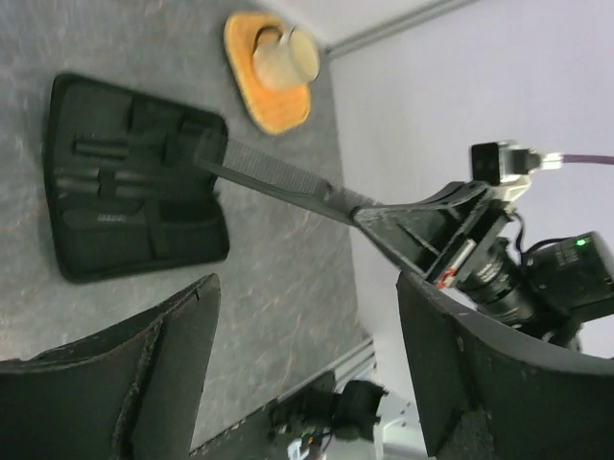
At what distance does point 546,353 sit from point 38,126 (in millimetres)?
453

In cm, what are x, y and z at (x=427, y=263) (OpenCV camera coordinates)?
(9.9, 2.7, 32.3)

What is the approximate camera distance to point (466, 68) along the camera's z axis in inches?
31.33

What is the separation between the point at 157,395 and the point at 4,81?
404mm

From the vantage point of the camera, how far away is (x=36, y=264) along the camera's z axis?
354mm

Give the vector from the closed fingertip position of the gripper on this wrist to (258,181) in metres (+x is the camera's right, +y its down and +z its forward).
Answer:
(-0.038, -0.055, 0.124)

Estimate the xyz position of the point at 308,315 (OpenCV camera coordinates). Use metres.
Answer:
(-0.008, 0.162, 0.724)

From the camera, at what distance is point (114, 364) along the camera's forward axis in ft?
0.23

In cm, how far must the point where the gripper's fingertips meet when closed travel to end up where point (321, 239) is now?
64.9

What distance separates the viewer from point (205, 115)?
49.0 centimetres

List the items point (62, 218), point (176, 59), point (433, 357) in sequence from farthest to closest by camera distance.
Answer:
1. point (176, 59)
2. point (62, 218)
3. point (433, 357)

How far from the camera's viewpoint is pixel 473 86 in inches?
31.12

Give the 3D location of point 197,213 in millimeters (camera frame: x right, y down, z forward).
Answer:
(-155, -25, 505)

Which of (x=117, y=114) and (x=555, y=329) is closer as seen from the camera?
(x=555, y=329)

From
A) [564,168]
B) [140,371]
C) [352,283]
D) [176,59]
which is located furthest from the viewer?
[352,283]

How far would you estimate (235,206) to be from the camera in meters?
0.59

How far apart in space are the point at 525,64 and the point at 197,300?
2.787ft

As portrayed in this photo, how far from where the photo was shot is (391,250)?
0.32 m

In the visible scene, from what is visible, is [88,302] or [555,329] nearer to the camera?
[555,329]

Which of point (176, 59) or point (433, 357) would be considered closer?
point (433, 357)

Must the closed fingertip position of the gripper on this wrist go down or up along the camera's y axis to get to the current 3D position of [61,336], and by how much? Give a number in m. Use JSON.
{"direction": "down", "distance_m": 0.085}

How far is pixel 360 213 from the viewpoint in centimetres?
30.8

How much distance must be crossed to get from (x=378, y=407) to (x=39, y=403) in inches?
24.06

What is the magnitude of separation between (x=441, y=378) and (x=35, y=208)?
40.3 cm

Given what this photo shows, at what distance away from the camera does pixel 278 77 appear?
2.101 feet

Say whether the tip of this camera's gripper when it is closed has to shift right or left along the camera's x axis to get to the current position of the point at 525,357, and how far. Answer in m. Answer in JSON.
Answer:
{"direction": "right", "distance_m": 0.039}

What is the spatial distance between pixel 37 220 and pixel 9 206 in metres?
0.03
